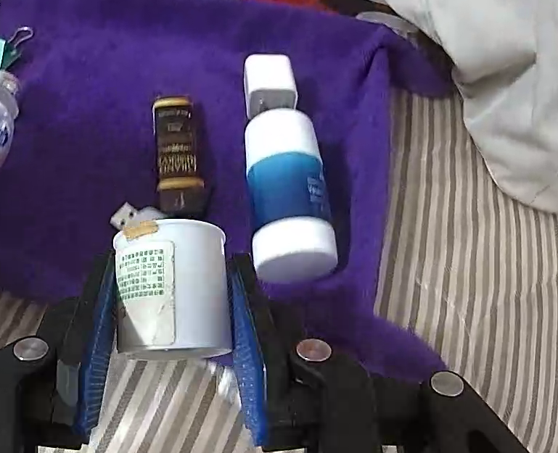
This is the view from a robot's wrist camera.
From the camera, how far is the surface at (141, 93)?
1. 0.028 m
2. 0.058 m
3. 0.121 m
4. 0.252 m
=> 4.
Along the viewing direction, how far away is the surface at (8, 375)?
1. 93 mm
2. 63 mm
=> 2.
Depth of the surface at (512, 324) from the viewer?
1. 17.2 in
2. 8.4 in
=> 2.
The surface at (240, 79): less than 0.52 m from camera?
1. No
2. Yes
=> 2.
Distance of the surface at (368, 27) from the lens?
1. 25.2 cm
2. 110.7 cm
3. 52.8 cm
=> 1.
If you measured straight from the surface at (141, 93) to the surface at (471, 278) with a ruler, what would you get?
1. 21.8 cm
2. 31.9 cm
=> 1.
